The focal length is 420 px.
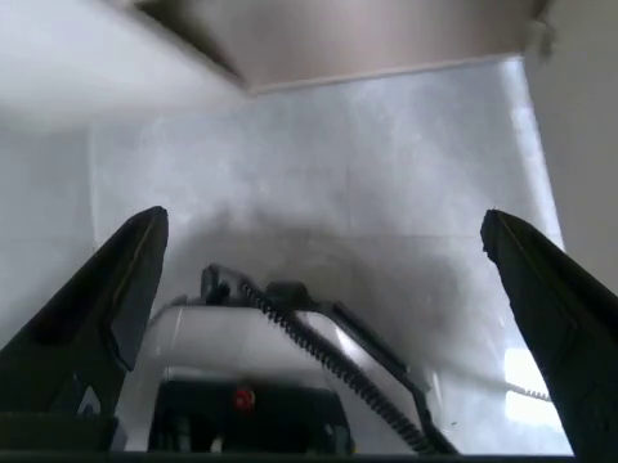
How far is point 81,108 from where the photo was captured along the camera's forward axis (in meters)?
0.655

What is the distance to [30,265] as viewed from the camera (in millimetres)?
770

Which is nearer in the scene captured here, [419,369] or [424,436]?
[424,436]

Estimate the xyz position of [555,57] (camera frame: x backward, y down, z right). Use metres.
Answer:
(-0.419, -0.171, 0.241)

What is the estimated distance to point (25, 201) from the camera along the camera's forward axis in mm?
756

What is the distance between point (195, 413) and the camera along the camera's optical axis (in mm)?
568

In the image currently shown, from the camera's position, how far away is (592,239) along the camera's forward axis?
42.1 cm

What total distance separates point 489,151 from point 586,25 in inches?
13.57

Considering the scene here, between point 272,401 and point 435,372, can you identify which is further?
point 435,372

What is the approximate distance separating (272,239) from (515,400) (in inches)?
19.13

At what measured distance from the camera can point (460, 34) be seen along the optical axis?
562 millimetres

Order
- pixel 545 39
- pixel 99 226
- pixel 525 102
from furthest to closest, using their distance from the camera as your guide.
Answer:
pixel 99 226 → pixel 525 102 → pixel 545 39

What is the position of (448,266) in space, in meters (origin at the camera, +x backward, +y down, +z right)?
(-0.700, 0.058, 0.228)

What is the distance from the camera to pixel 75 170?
86.2 centimetres

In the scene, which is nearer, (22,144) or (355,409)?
(355,409)

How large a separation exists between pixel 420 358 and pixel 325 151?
393 mm

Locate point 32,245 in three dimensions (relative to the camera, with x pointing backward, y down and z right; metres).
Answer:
(-0.775, 0.025, -0.518)

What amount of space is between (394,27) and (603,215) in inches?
14.27

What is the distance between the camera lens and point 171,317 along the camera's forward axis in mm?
579

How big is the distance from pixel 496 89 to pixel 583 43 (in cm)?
33.1

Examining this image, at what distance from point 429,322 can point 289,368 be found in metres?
0.292

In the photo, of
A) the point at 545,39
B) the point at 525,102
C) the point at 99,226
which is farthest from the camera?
the point at 99,226

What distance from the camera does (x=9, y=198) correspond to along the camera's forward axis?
2.392ft
